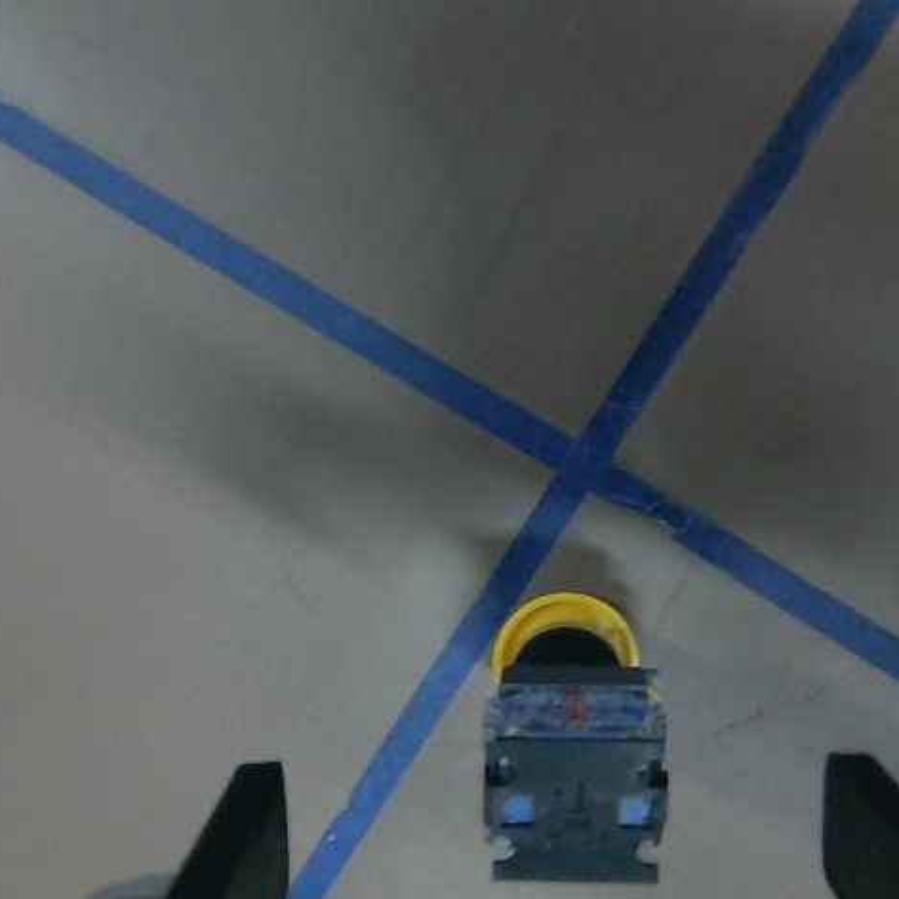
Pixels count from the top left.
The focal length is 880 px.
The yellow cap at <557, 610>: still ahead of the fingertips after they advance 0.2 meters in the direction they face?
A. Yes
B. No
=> B. No
